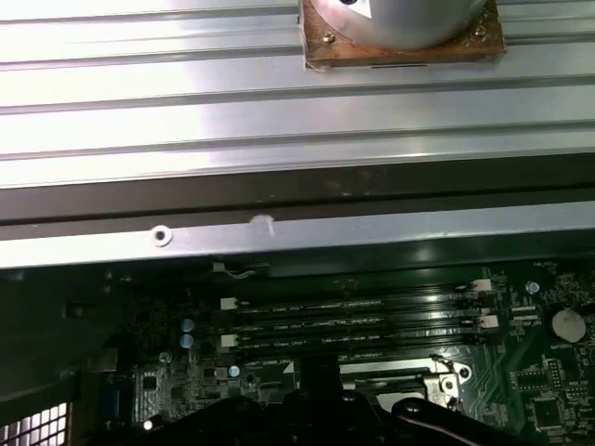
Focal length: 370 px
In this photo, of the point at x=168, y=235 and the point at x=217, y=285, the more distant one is the point at x=217, y=285.
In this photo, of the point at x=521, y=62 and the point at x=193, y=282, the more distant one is the point at x=521, y=62.
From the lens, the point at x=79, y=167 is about 10 inches away.
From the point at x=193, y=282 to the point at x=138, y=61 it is 7 inches.
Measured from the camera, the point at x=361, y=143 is 11 inches away.
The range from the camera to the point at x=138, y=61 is 11 inches.
